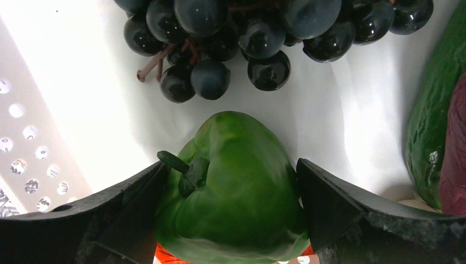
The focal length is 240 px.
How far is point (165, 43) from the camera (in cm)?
11.2
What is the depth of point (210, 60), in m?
0.11
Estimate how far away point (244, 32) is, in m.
0.09
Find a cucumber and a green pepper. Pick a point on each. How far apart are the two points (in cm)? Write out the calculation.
Cucumber: at (445, 67), depth ≈ 10.9 cm
Green pepper: at (232, 218), depth ≈ 8.8 cm
Offset across the image ≈ 11.7 cm
Depth offset = 10.9 - 8.8 = 2.1 cm
Total distance = sqrt(offset across the image^2 + depth offset^2) = sqrt(11.7^2 + 2.1^2) = 11.9 cm
